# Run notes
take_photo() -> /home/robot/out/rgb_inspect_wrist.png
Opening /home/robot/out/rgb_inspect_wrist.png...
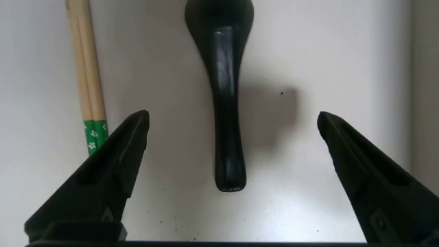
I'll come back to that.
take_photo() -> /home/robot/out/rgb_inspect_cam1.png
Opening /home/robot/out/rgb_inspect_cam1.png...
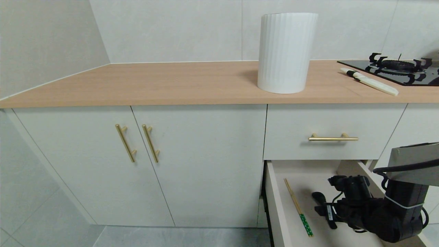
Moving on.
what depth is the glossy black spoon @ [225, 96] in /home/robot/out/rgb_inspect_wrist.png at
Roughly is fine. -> 0.15 m.
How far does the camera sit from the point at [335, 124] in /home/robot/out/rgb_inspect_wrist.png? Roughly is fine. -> 0.11 m.
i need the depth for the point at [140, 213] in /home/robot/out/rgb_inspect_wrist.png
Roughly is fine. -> 0.17 m.
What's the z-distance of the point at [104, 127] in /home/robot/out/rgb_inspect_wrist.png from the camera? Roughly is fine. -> 0.16 m.
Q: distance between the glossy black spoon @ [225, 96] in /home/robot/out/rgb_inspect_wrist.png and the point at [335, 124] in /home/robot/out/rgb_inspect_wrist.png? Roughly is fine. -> 0.07 m.
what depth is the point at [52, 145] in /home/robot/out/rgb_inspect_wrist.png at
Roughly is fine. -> 0.16 m.
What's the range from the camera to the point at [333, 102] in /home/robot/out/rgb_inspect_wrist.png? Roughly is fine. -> 0.17 m.
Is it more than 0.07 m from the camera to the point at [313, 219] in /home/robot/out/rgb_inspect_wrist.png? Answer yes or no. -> Yes.
